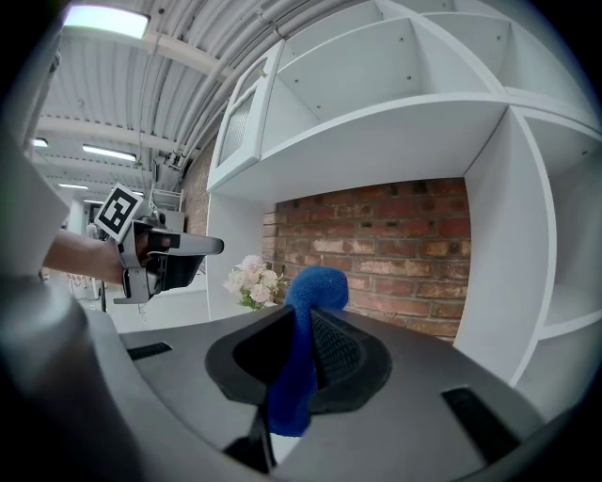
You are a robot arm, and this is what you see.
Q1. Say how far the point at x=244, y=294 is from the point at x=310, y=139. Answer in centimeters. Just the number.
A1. 36.0

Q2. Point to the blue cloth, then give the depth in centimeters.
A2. x=315, y=287, 10.6 centimetres

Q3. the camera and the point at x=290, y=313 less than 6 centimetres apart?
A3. no

